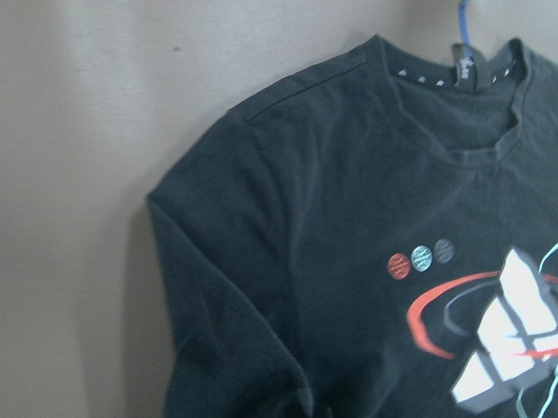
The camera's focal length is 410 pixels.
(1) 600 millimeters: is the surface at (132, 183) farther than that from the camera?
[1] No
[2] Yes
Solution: 1
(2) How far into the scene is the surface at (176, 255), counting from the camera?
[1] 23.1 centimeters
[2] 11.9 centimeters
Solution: 1
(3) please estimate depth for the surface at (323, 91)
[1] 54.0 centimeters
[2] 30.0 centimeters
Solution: 2
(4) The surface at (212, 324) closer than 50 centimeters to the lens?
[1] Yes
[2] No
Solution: 1
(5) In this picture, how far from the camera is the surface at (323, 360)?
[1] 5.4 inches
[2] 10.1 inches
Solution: 2
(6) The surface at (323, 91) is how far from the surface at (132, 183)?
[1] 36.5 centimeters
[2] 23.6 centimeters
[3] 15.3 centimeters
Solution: 3
